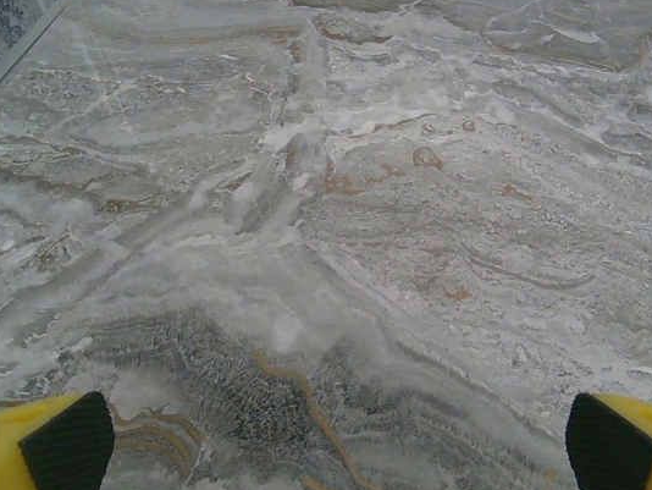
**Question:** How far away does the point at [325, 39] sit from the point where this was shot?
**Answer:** Approximately 29.4 centimeters.

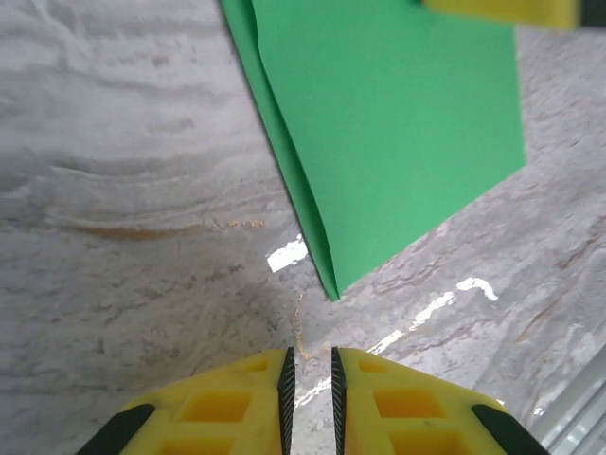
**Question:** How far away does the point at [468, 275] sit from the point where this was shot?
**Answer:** Approximately 13.6 centimeters.

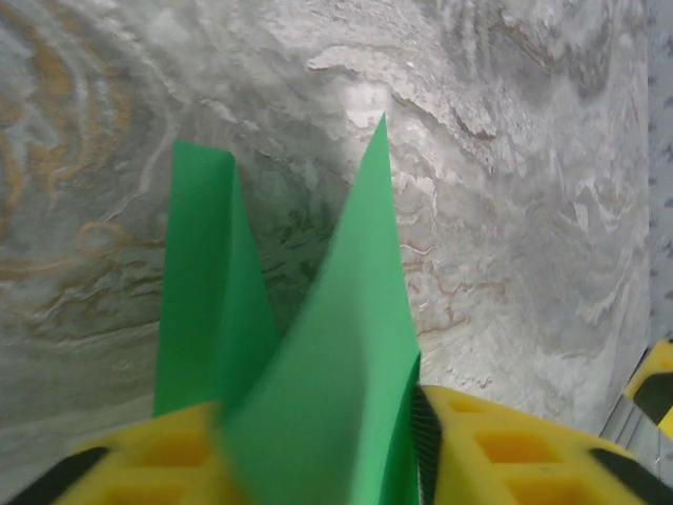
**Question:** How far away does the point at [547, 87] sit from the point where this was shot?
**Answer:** Approximately 25.1 centimeters.

